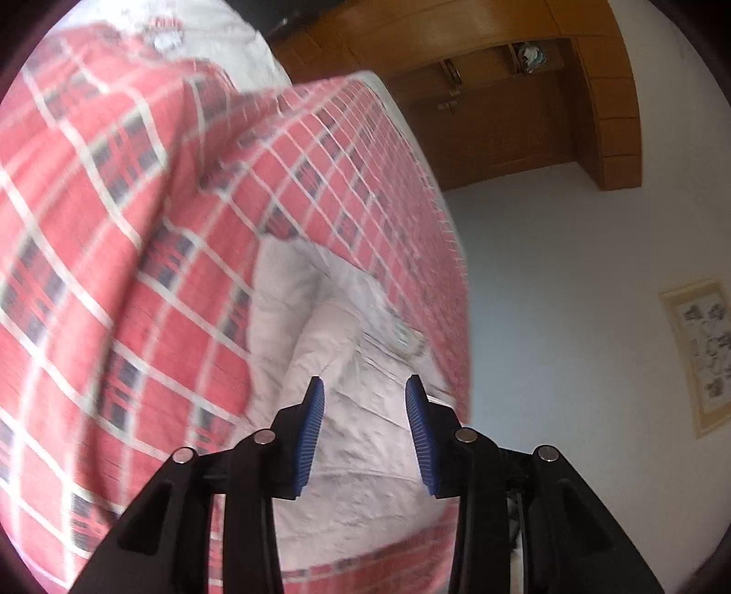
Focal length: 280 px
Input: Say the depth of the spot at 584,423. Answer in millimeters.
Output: The camera is 934 millimeters from the spot at 584,423.
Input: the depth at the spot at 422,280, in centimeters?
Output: The spot at 422,280 sits about 62.1 centimeters away.
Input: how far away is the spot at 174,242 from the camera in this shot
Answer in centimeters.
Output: Maybe 17.1 centimeters.
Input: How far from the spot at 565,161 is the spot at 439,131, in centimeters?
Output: approx 132.7 centimeters
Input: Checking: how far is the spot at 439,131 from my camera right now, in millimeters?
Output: Its depth is about 2081 millimeters.
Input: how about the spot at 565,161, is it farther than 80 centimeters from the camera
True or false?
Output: true
